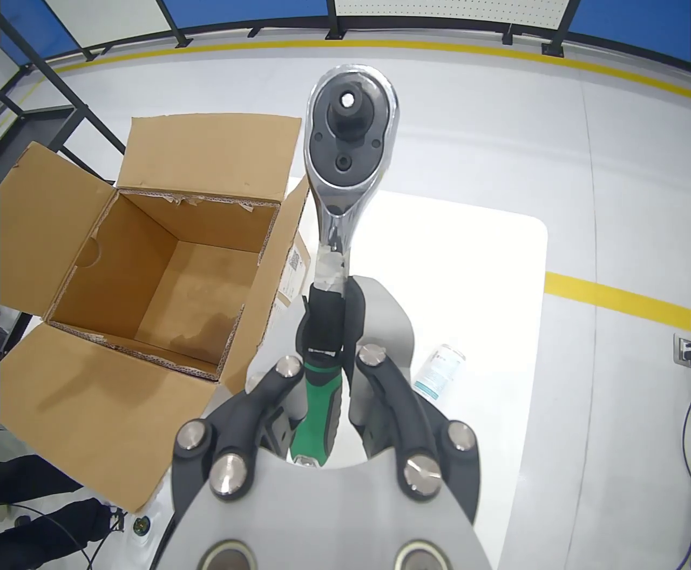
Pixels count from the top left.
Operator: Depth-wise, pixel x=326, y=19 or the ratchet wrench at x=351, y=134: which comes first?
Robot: ratchet wrench at x=351, y=134
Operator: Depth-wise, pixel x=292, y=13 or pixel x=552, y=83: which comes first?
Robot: pixel x=552, y=83
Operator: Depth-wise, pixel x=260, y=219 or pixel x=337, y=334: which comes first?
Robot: pixel x=337, y=334
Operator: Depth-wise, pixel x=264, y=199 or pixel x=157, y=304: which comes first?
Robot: pixel x=264, y=199
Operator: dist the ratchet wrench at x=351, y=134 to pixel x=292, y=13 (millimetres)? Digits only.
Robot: 2633
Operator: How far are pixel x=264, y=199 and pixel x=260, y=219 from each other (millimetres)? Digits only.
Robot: 48
